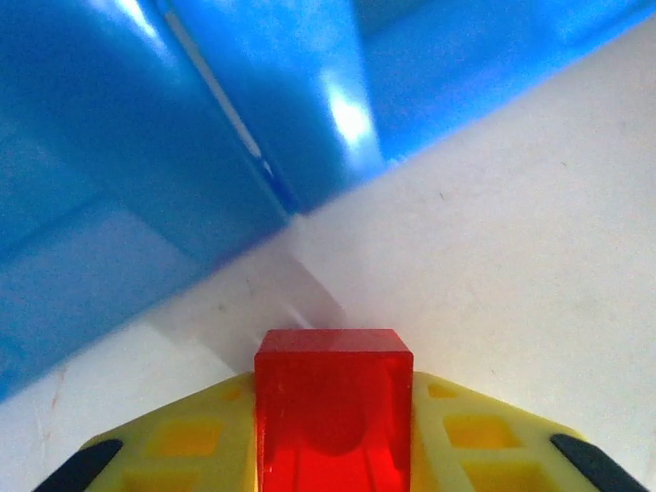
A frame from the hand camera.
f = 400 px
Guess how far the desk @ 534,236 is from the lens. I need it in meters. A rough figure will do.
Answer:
0.11 meters
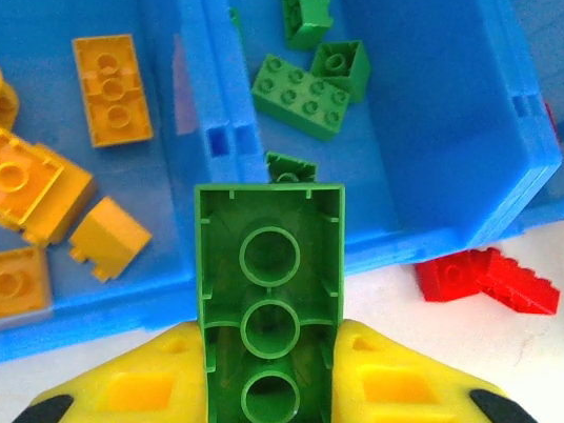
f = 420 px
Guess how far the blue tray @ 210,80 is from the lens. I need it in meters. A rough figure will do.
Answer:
0.15 meters
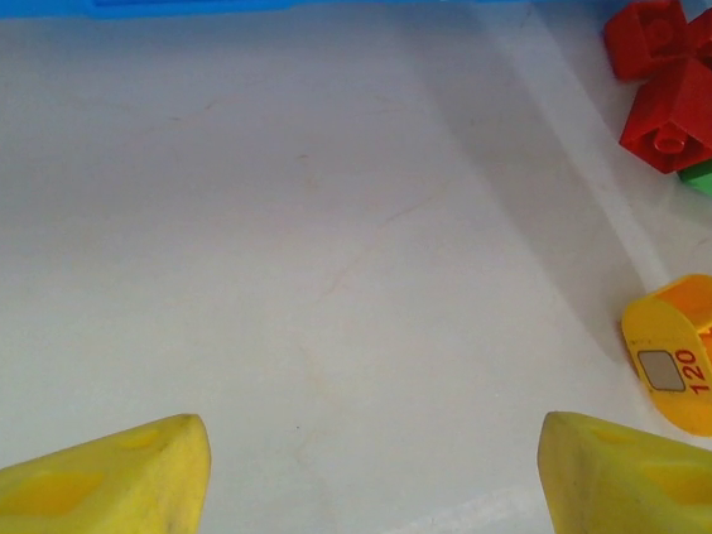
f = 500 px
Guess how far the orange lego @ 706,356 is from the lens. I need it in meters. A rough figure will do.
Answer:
0.19 meters
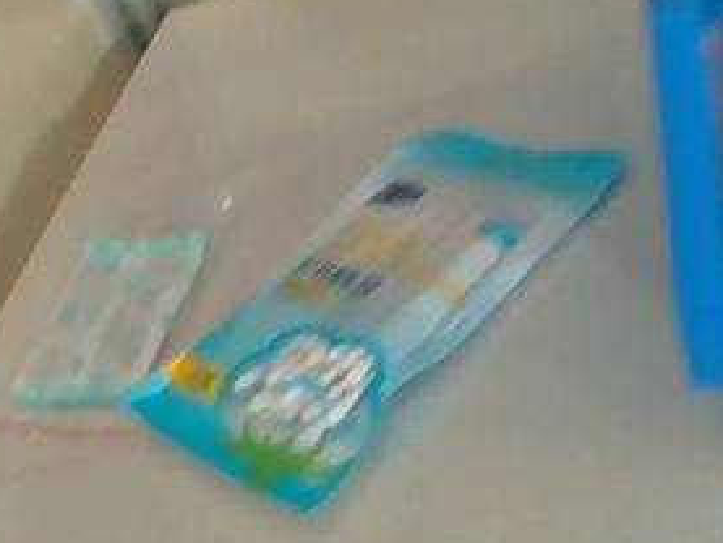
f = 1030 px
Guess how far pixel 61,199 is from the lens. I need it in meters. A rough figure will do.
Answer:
0.50 meters
